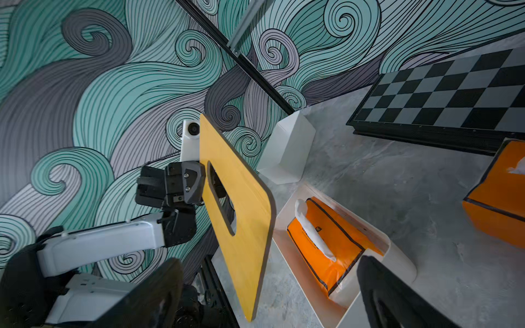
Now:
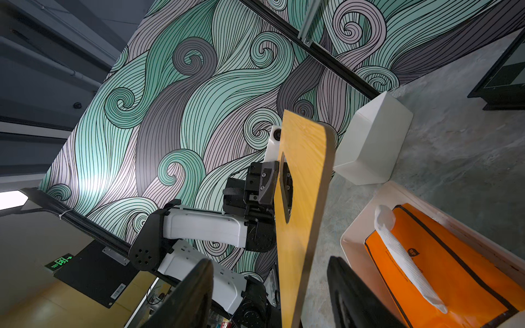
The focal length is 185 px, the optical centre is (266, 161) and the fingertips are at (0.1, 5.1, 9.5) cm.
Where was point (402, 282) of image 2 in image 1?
[312, 250]
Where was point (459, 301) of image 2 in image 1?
[341, 252]
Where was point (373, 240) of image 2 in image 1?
[293, 225]
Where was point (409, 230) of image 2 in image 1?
[315, 214]
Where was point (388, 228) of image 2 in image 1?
[304, 215]
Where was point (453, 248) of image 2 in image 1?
[338, 222]
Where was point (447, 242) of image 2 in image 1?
[336, 219]
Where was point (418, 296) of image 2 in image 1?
[321, 255]
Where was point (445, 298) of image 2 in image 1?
[335, 252]
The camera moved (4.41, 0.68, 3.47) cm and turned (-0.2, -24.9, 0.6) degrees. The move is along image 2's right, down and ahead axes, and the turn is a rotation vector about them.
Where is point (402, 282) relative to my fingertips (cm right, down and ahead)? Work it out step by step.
In image 1: (312, 250)
Lens distortion: small
Without the rotation = (312, 250) rotated by (0.2, 24.9, -0.6) degrees = (416, 270)
Shift in x = 416 - 402 = 14 px
Pixels from centre = 416 - 266 = 150 px
Depth = (focal length * move right - pixels from centre * move ahead) / shift = (185 * 4.41 - 150 * 3.47) / 14 = (815.85 - 520.5) / 14 = 295.35 / 14 = 21.1 cm
Right of the camera ~ 15.5 cm
Down from the camera ~ 13.0 cm
From the fingertips = (right, down, depth) - fingertips = (15.5, 13.0, 21.1) - (0.1, 5.1, 9.5) = (15.4, 7.9, 11.6) cm
If I closed now, would that point be between the fingertips? no
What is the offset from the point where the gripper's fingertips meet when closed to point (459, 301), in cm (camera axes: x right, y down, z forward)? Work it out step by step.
In image 1: (341, 252)
Lens distortion: small, but non-square pixels can throw off triangulation
Depth ~ 15.7 cm
Right of the camera ~ 16.5 cm
Down from the camera ~ 11.1 cm
From the fingertips = (right, down, depth) - fingertips = (16.5, 11.1, 15.7) - (0.1, 5.1, 9.5) = (16.4, 6.0, 6.2) cm
If I closed now, would that point be between the fingertips? no
